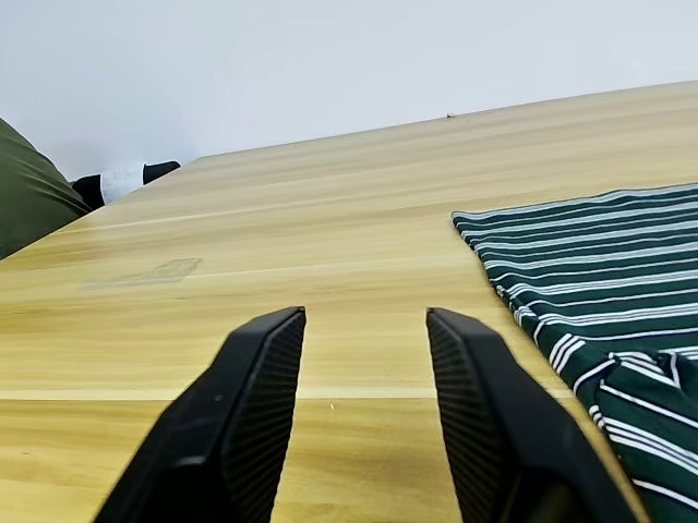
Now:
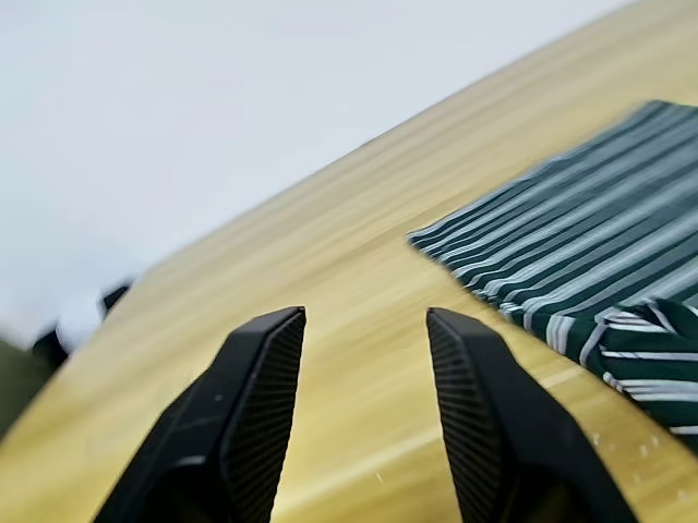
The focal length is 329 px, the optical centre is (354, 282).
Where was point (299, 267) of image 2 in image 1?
[336, 206]
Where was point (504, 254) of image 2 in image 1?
[541, 264]
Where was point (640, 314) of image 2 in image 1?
[657, 361]
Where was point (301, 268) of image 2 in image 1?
[338, 208]
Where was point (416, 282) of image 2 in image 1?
[443, 259]
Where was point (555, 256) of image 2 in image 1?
[593, 283]
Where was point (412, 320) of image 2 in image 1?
[425, 291]
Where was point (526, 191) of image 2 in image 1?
[591, 214]
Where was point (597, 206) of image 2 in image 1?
[656, 253]
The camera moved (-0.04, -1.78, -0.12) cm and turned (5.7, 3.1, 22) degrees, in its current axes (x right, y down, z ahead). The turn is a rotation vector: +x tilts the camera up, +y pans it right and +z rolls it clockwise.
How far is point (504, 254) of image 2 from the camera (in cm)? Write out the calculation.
Same point in image 1: (541, 264)
Lens distortion: small
With the camera's turn undone = (541, 264) rotated by (-5.7, -3.1, -22) degrees = (503, 233)
Shift in y = 233 - 254 = -21 px
Pixels from centre = 233 - 282 = -49 px
Depth = (focal length * move down - pixels from centre * move ahead) / shift = (329 * (-1.78) - (-49) * (-0.12)) / (-21) = (-585.62 - 5.88) / (-21) = -591.5 / (-21) = 28.2 cm
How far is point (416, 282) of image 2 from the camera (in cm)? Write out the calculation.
Same point in image 1: (443, 259)
Lens distortion: small
With the camera's turn undone = (443, 259) rotated by (-5.7, -3.1, -22) degrees = (415, 263)
Shift in y = 263 - 282 = -19 px
Pixels from centre = 263 - 282 = -19 px
Depth = (focal length * move down - pixels from centre * move ahead) / shift = (329 * (-1.78) - (-19) * (-0.12)) / (-19) = (-585.62 - 2.28) / (-19) = -587.9 / (-19) = 30.9 cm
